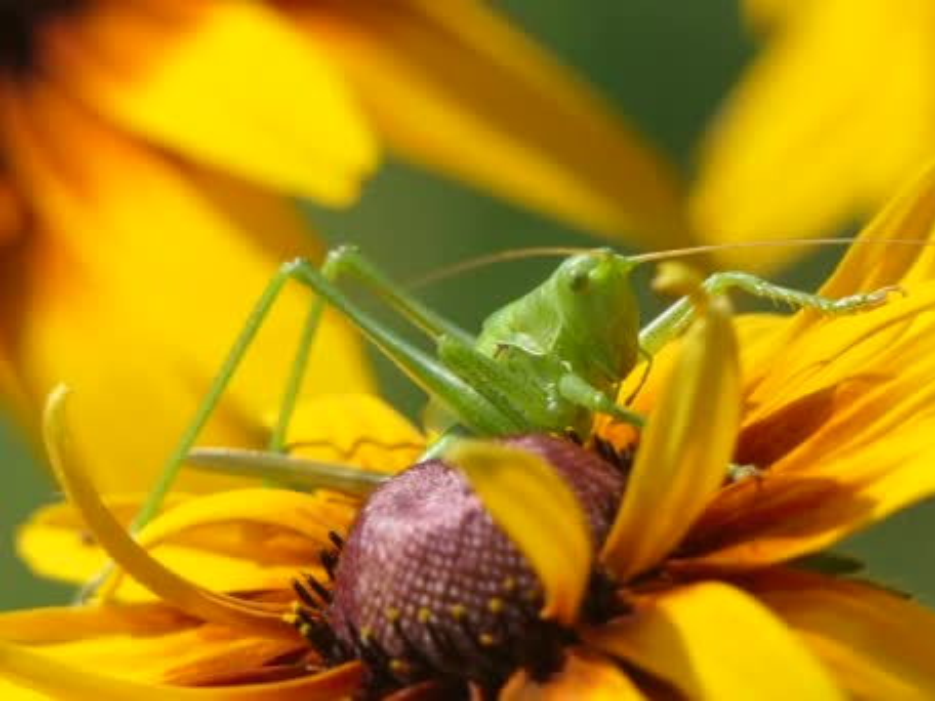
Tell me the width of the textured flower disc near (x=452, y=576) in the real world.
about 0.7 inches
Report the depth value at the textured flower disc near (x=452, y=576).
about 8.3 inches
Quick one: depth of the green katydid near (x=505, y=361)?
about 9.4 inches
